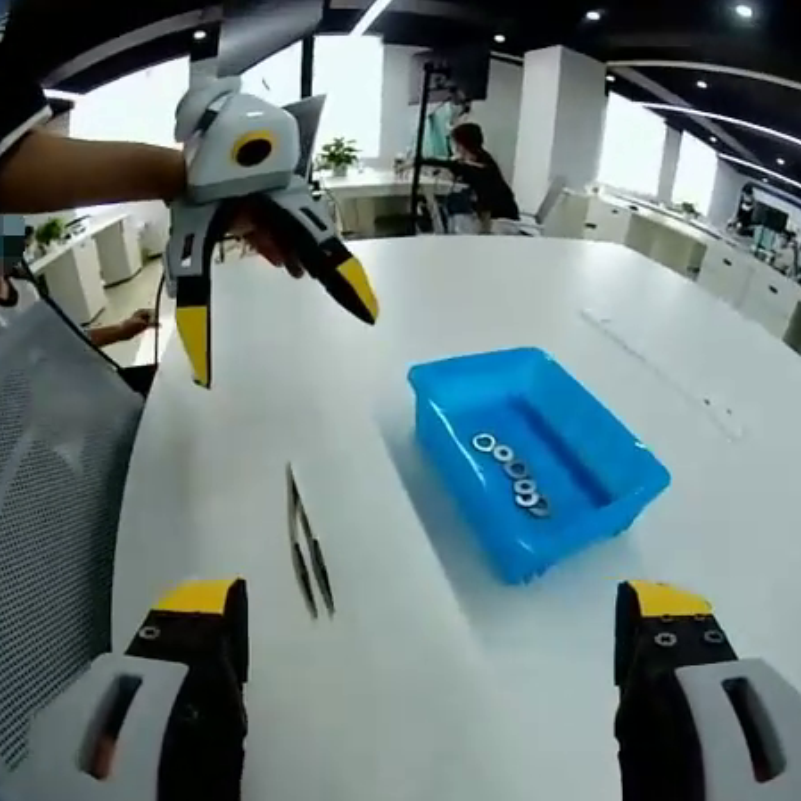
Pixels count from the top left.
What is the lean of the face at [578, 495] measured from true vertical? 89°.
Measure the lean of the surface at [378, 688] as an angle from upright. 90°.
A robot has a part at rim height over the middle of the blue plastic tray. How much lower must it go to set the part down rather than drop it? 5.0 cm.
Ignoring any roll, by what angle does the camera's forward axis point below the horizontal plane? 38°.
